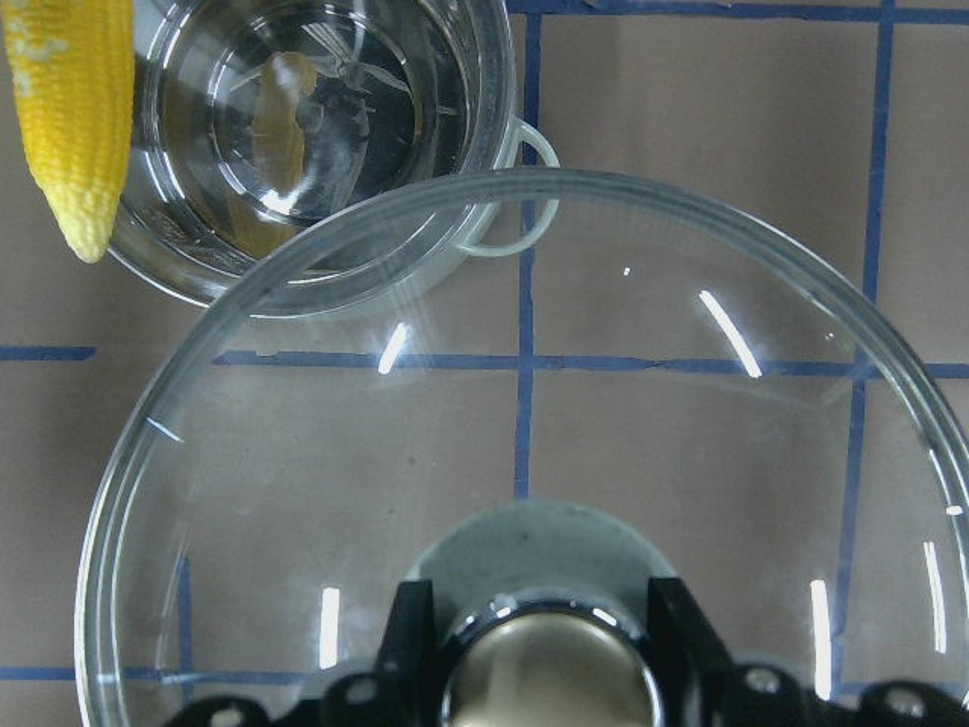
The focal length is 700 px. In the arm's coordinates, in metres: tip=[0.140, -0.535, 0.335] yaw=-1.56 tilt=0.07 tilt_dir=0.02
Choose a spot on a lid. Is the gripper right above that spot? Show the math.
Lid: at (668, 370)
Where the gripper would land: (539, 617)
Offset right in the picture ≈ 0.113 m
Offset up in the picture ≈ 0.036 m
Picture right, in the arm's axes = (cos(yaw), sin(yaw)) = (cos(-1.56), sin(-1.56)) = (0.011, -1.000)
Picture up, in the arm's axes = (-sin(yaw), cos(yaw)) = (1.000, 0.011)
Move = offset right · picture right + offset up · picture up = 0.113 · (0.011, -1.000) + 0.036 · (1.000, 0.011) = (0.037, -0.113) m
Target = tip + move = (0.140, -0.535) + (0.037, -0.113) = (0.177, -0.648) m
Distance to move = √(0.037² + (-0.113)²) = 0.119 m
Lined up (within 0.02 m)? 0.119 ≥ 0.02, so no
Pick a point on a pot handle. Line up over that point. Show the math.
Pot handle: at (530, 135)
Where the gripper would land: (539, 617)
Offset right in the picture ≈ 0.014 m
Offset up in the picture ≈ 0.166 m
Picture right, in the arm's axes = (cos(yaw), sin(yaw)) = (cos(-1.56), sin(-1.56)) = (0.011, -1.000)
Picture up, in the arm's axes = (-sin(yaw), cos(yaw)) = (1.000, 0.011)
Move = offset right · picture right + offset up · picture up = 0.014 · (0.011, -1.000) + 0.166 · (1.000, 0.011) = (0.166, -0.012) m
Target = tip + move = (0.140, -0.535) + (0.166, -0.012) = (0.306, -0.547) m
Distance to move = √(0.166² + (-0.012)²) = 0.166 m
Lined up to begin with (within 0.02 m)? 0.166 ≥ 0.02, so no
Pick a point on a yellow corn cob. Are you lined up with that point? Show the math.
Yellow corn cob: at (68, 46)
Where the gripper would land: (539, 617)
Offset right in the picture ≈ -0.176 m
Offset up in the picture ≈ 0.184 m
Picture right, in the arm's axes = (cos(yaw), sin(yaw)) = (cos(-1.56), sin(-1.56)) = (0.011, -1.000)
Picture up, in the arm's axes = (-sin(yaw), cos(yaw)) = (1.000, 0.011)
Move = offset right · picture right + offset up · picture up = -0.176 · (0.011, -1.000) + 0.184 · (1.000, 0.011) = (0.182, 0.178) m
Target = tip + move = (0.140, -0.535) + (0.182, 0.178) = (0.322, -0.357) m
Distance to move = √(0.182² + 0.178²) = 0.255 m
Lined up (within 0.02 m)? 0.255 ≥ 0.02, so no
